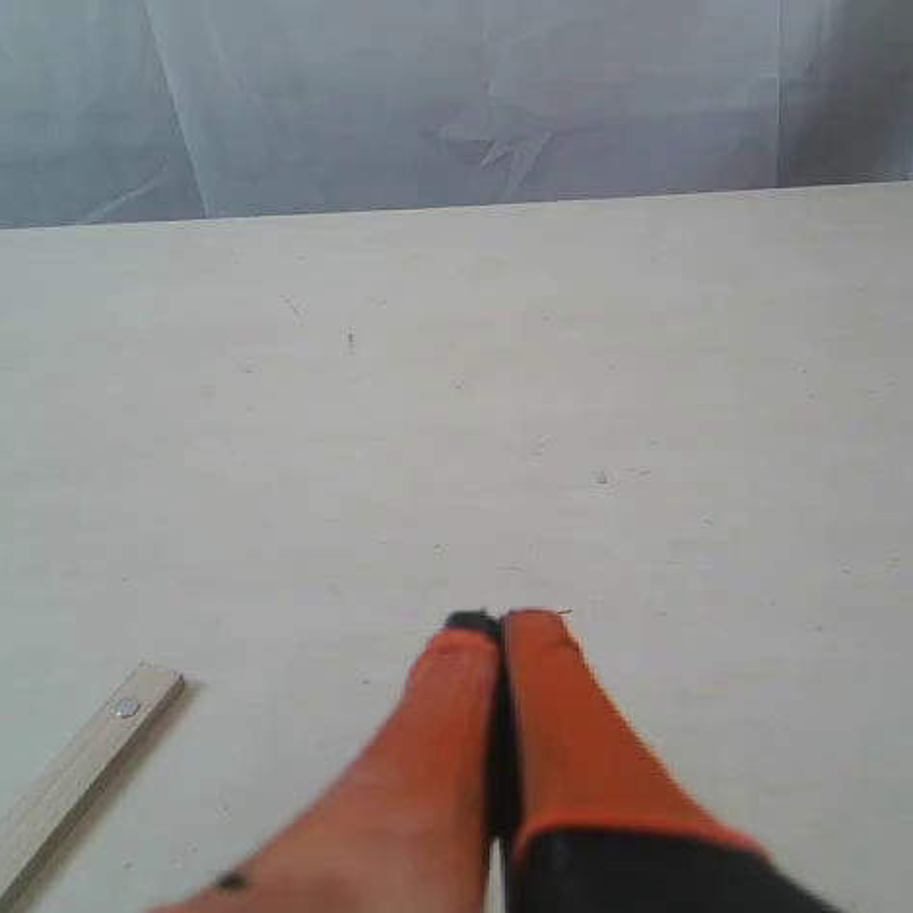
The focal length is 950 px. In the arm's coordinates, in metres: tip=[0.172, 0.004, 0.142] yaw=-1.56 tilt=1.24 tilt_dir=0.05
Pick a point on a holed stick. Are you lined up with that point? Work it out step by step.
Holed stick: pixel (63, 799)
Going straight down, the gripper lands: below the image
Offset right in the image ≈ -0.152 m
Offset up in the image ≈ 0.087 m
Image right, in the arm's axes = (cos(yaw), sin(yaw)) = (cos(-1.56), sin(-1.56)) = (0.011, -1.000)
Image up, in the arm's axes = (-sin(yaw), cos(yaw)) = (1.000, 0.011)
Move = offset right · image right + offset up · image up = -0.152 · (0.011, -1.000) + 0.087 · (1.000, 0.011) = (0.085, 0.153) m
Goal = tip + move = (0.172, 0.004) + (0.085, 0.153) = (0.257, 0.157) m
Length of the move = √(0.085² + 0.153²) = 0.175 m
Lined up (within 0.02 m)? 0.175 ≥ 0.02, so no
